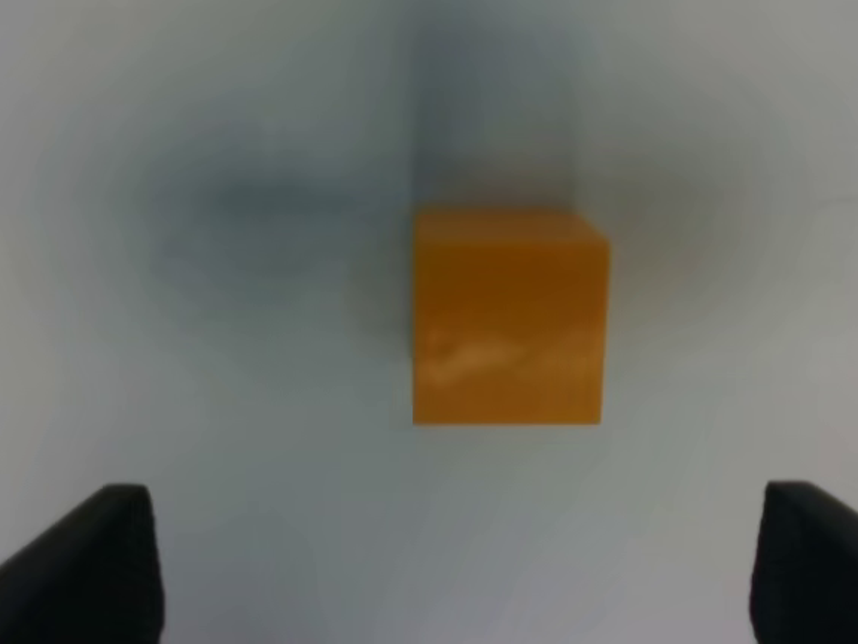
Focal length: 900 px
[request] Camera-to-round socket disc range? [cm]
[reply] I don't see a round socket disc.
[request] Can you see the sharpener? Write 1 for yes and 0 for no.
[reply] 0
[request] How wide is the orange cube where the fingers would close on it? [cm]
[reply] 4.0 cm
